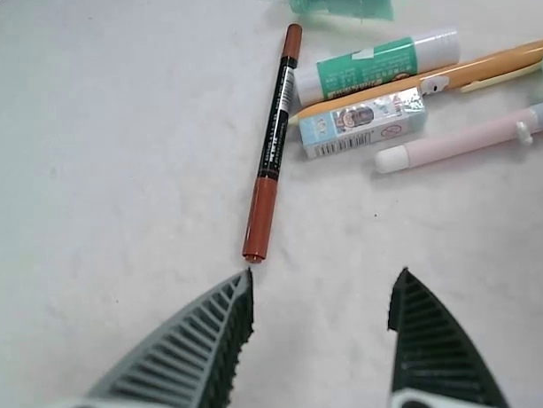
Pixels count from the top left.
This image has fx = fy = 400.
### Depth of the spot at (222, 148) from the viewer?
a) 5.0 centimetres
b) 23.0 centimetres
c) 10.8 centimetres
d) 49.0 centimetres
b)

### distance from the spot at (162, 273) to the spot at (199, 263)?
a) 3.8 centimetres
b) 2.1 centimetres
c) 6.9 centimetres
b)

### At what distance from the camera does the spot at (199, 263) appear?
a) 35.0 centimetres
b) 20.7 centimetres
b)

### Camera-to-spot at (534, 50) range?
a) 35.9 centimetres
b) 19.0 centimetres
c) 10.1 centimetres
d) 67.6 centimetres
b)

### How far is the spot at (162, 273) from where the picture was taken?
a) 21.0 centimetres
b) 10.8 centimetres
a)

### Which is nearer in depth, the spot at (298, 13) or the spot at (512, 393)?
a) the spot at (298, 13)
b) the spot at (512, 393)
b)

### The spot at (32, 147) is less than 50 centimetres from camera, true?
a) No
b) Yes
b)

